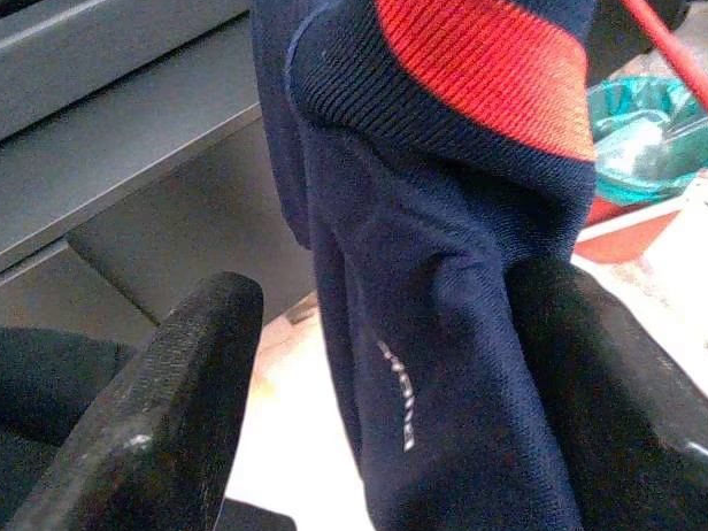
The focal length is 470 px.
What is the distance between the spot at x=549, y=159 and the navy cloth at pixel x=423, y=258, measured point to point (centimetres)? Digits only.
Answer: 2.5
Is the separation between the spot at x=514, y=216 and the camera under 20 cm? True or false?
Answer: True.
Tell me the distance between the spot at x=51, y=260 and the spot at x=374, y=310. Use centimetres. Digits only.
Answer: 43.9
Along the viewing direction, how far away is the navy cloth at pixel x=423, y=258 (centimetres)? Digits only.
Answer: 7.8
